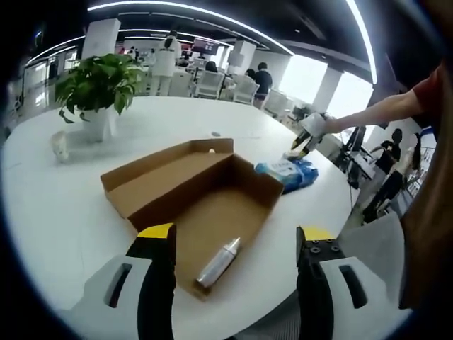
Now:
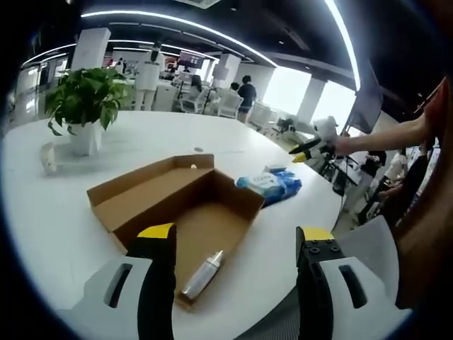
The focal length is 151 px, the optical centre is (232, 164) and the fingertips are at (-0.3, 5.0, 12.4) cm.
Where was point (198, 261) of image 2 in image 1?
[215, 248]
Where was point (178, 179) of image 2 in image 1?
[196, 164]
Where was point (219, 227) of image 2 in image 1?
[237, 213]
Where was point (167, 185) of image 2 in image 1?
[184, 170]
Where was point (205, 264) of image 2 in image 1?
[222, 251]
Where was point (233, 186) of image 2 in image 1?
[252, 172]
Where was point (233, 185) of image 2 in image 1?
[253, 171]
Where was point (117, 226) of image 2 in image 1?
[132, 212]
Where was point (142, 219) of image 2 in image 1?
[159, 204]
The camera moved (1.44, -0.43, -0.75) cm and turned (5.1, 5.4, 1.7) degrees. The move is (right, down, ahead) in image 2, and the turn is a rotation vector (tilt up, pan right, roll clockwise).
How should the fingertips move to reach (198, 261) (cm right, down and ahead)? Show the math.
Same point in image 1: (215, 248)
Lens distortion: too large to triangulate
Depth: about 24.2 cm
Right of the camera: about -6.7 cm
Down from the camera: about 19.0 cm
From the fingertips = (right, down, depth) - fingertips = (-6.7, 19.0, 24.2) - (-0.3, 5.0, 12.4) = (-6.4, 14.0, 11.8) cm
Between the fingers? no
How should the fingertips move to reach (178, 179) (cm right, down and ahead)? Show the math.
Same point in image 1: (196, 164)
Lens distortion: small
Without the rotation = (196, 164) rotated by (-5.1, -5.4, -1.7) degrees = (181, 179)
Disparity in x = 181 - 178 = 3 px, too small to triangulate
Depth: about 34.4 cm
Right of the camera: about -13.0 cm
Down from the camera: about 3.7 cm
From the fingertips = (right, down, depth) - fingertips = (-13.0, 3.7, 34.4) - (-0.3, 5.0, 12.4) = (-12.7, -1.3, 22.0) cm
Between the fingers? no
